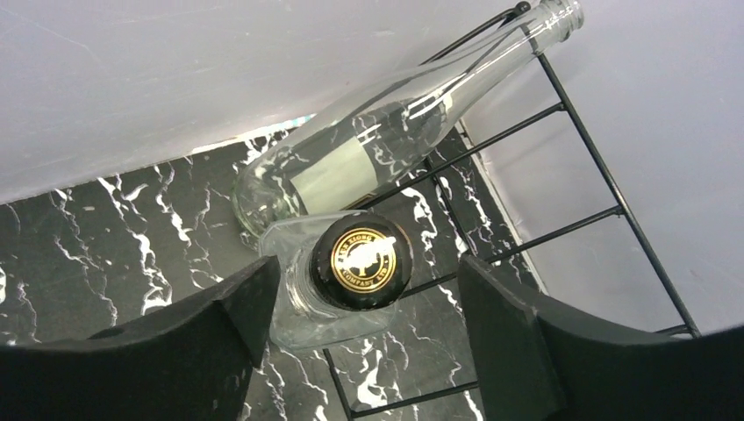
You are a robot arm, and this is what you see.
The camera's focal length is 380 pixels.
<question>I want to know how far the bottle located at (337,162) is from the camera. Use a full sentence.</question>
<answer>The estimated depth of the bottle located at (337,162) from the camera is 33.6 cm.</answer>
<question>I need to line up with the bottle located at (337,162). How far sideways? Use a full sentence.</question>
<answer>The horizontal offset in the image from the tool tip to the bottle located at (337,162) is 2.1 cm left.</answer>
